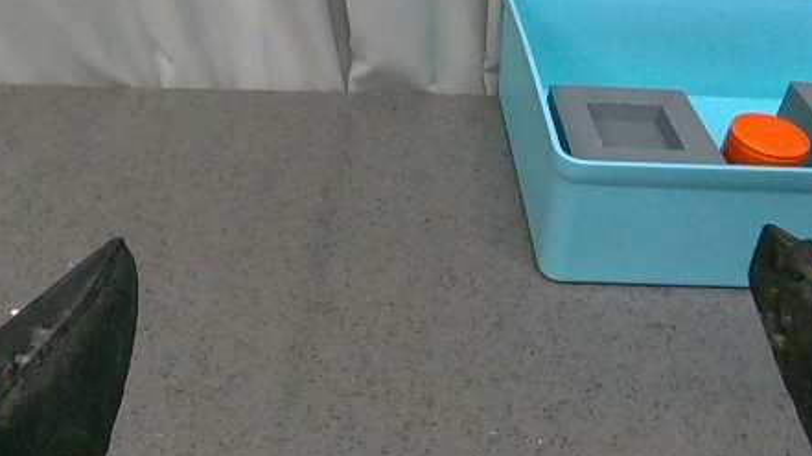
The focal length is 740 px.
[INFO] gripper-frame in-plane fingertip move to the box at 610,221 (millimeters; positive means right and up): 129, -191
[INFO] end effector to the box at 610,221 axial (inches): 10.0
